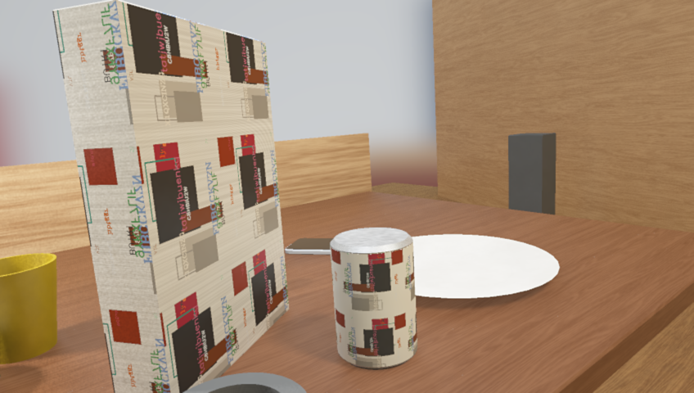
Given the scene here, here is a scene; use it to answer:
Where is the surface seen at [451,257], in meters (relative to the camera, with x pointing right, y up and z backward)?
(0.153, -0.090, -0.679)

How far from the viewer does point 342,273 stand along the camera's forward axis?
0.39 m

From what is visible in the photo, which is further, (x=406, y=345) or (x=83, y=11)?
(x=406, y=345)

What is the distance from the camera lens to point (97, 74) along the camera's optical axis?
1.016 feet

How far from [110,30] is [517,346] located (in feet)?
1.36

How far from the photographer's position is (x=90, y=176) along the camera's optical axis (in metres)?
0.33

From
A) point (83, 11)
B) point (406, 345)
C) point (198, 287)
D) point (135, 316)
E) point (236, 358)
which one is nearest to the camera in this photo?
point (83, 11)

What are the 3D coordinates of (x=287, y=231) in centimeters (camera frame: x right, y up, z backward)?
(-11.9, -6.9, -92.3)

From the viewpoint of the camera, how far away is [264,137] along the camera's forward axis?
48.5cm

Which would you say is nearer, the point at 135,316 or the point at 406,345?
the point at 135,316

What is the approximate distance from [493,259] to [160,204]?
18.80 inches

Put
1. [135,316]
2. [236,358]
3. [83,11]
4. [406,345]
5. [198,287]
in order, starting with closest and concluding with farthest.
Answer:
1. [83,11]
2. [135,316]
3. [198,287]
4. [406,345]
5. [236,358]

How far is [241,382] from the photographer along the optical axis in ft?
1.14

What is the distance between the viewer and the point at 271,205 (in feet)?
1.63

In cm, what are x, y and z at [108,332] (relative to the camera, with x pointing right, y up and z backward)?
(-18.0, -10.3, -34.9)

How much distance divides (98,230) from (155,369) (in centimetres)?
11.0

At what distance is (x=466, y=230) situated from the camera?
842 millimetres

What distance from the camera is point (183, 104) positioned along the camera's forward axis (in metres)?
0.36

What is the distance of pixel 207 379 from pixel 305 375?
0.08m

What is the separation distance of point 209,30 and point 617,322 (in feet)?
1.54

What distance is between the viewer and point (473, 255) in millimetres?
680
